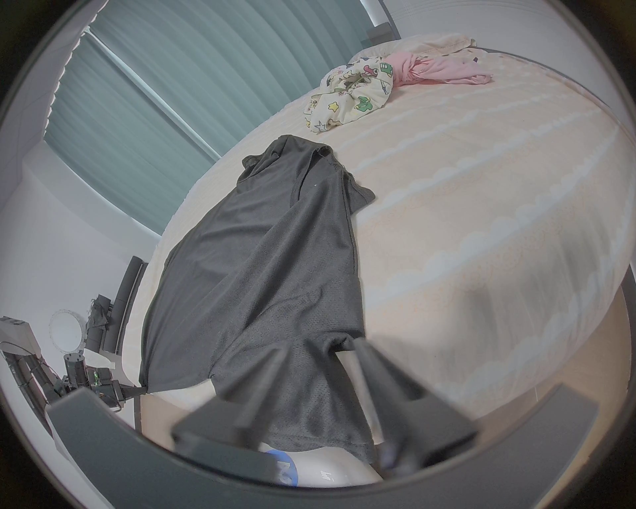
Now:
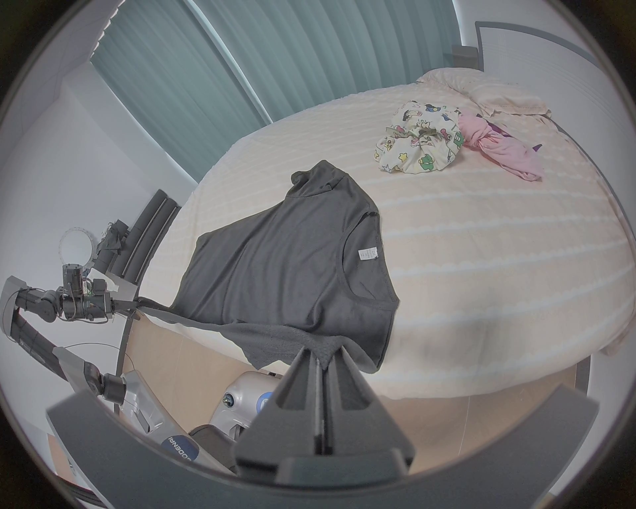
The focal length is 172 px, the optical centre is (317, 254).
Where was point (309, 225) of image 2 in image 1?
[245, 214]
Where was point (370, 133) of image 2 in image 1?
[304, 117]
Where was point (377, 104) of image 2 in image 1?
[308, 99]
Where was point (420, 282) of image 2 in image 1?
[411, 208]
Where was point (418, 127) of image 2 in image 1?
[342, 79]
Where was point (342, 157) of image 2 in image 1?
hidden
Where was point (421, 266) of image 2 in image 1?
[402, 188]
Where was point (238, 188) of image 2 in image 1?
[188, 221]
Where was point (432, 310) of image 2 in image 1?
[455, 238]
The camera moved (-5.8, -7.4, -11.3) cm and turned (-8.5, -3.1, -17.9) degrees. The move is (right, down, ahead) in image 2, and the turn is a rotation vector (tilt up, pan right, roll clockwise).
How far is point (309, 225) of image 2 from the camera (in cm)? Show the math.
Match in image 1: (245, 214)
Lens distortion: small
Corrected for the turn = (245, 214) rotated by (8.5, 3.1, 17.9) degrees = (272, 167)
Disparity in y = 167 - 225 = -58 px
Pixels from centre = 167 - 254 = -87 px
Depth = (focal length * move down - pixels from centre * move ahead) / disparity = (172 * (-7.4) - (-87) * (-11.3)) / (-58) = (-1272.8 - 983.1) / (-58) = -2255.9 / (-58) = 38.9 cm
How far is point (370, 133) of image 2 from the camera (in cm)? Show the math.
Match in image 1: (304, 117)
Lens distortion: too large to triangulate
Estimated depth: about 50.9 cm
